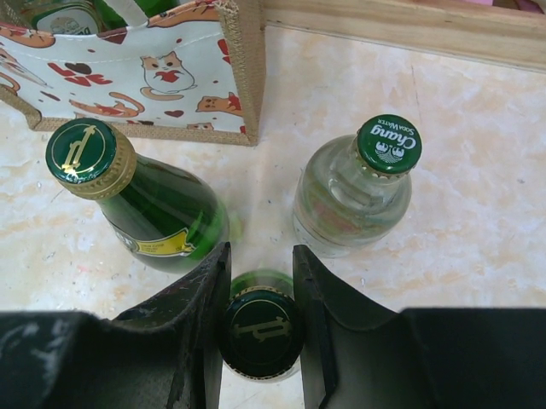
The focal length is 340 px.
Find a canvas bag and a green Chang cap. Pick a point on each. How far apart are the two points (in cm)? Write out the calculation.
Canvas bag: pixel (181, 74), depth: about 22.3 cm
Green Chang cap: pixel (389, 146), depth: about 13.6 cm
Gap in the image plane: about 12.6 cm
Depth gap = 22.3 - 13.6 = 8.7 cm
Straight-line distance = sqrt(gap in the image plane^2 + depth gap^2) = sqrt(12.6^2 + 8.7^2) = 15.3 cm
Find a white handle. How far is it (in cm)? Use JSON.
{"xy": [131, 16], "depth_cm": 16.6}
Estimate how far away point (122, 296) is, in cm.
28.1
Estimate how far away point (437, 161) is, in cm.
31.3
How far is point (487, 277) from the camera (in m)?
0.286
